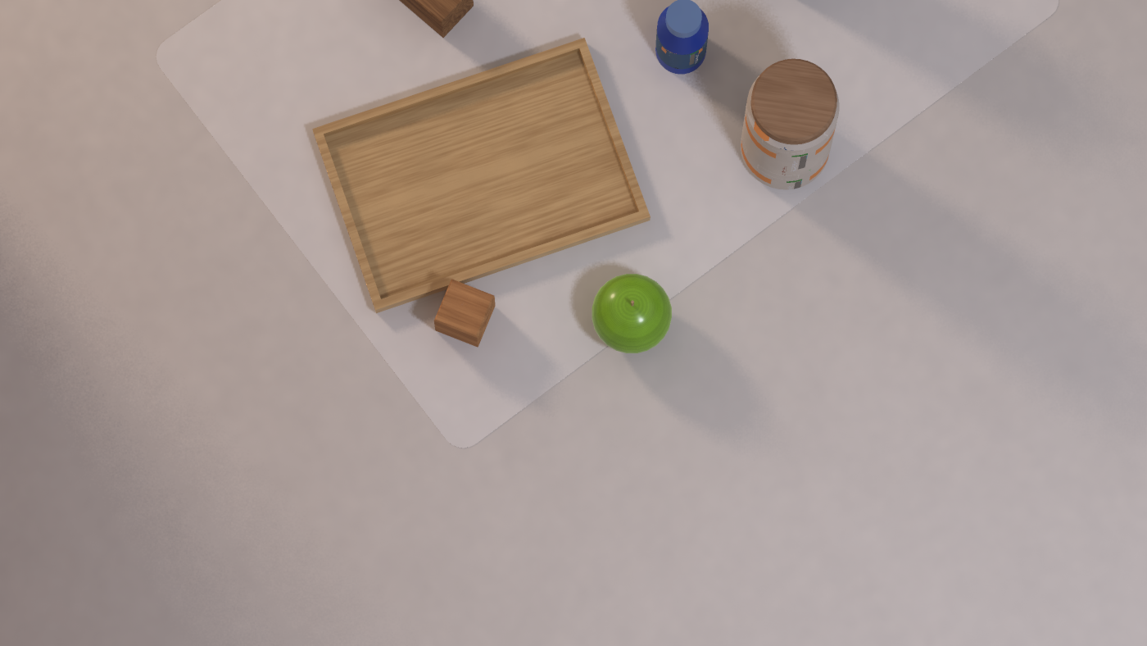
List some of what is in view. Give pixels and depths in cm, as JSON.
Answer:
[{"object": "block", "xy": [464, 312], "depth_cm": 322.5}, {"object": "bottle", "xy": [682, 37], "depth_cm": 323.5}]

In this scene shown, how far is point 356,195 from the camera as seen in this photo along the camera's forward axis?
10.779 feet

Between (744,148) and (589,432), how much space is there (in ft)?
0.895

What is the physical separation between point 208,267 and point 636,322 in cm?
37.2

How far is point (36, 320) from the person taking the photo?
326.3 centimetres

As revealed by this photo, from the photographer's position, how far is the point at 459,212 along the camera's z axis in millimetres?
3282

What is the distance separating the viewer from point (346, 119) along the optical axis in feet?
10.798

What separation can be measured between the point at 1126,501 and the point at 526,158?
0.584 metres

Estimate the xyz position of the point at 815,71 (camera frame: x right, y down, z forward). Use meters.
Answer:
(0.198, -0.206, 3.161)

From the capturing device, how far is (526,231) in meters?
3.278

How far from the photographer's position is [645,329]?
3.205 meters

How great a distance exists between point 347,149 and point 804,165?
394 millimetres

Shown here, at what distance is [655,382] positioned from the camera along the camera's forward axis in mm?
3251

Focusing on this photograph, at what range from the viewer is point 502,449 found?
10.623 feet

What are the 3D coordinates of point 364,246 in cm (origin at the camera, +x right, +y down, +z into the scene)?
(-17.7, -6.5, 327.5)
